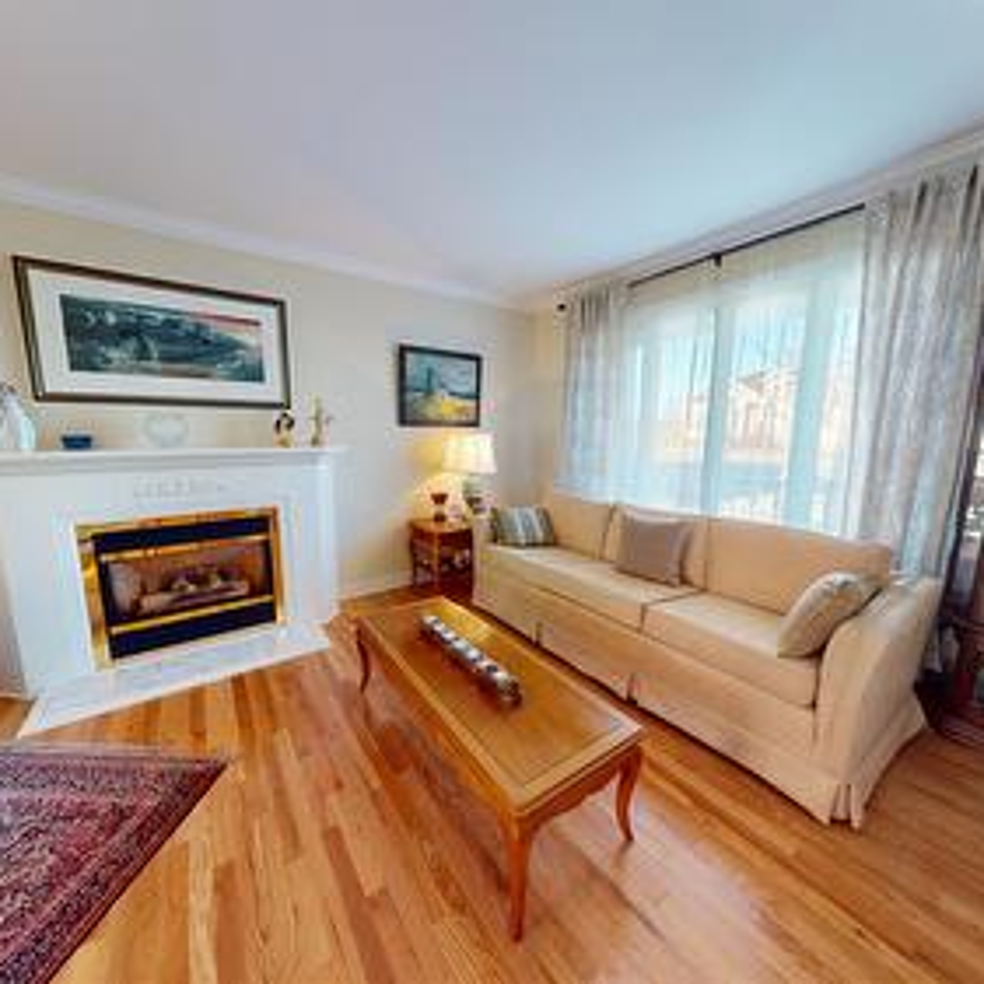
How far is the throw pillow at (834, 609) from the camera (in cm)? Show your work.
Opposite edges: (862, 573), (780, 656)
True size ≈ 38.9 cm
Apparent size = √((862 - 780)² + (656 - 573)²) = 117 px
Focal length ≈ 490 px
Distance = focal length × true size / apparent size = 490 × 38.9 / 117 = 162.9 cm
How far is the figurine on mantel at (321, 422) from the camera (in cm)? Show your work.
Opposite edges: (322, 398), (319, 447)
True size ≈ 30.4 cm
Apparent size = √((322 - 319)² + (447 - 398)²) = 49 px
Distance = focal length × true size / apparent size = 490 × 30.4 / 49 = 304.0 cm
